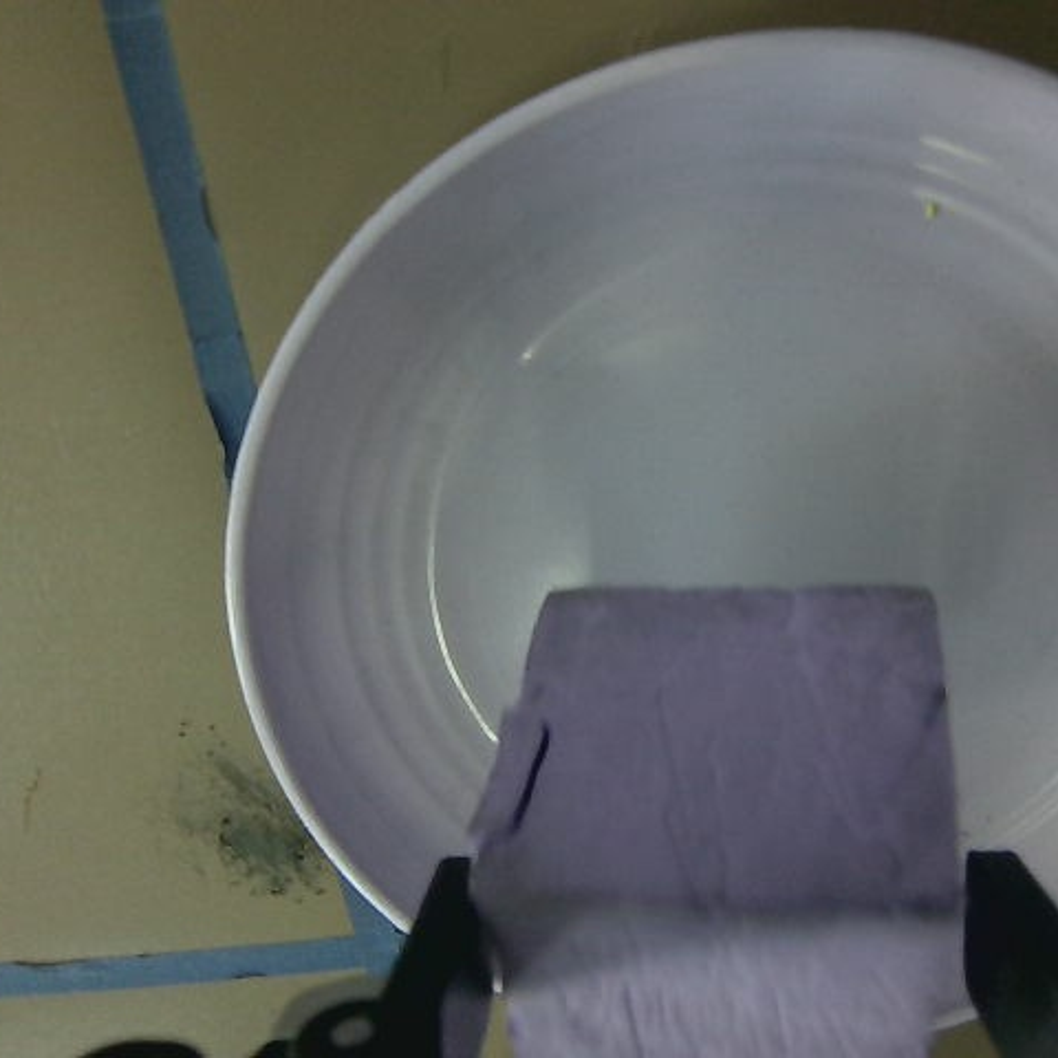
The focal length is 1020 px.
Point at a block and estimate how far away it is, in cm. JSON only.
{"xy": [726, 818], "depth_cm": 13.1}
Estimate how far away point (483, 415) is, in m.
0.186
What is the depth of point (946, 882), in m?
0.123
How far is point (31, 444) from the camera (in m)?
0.196
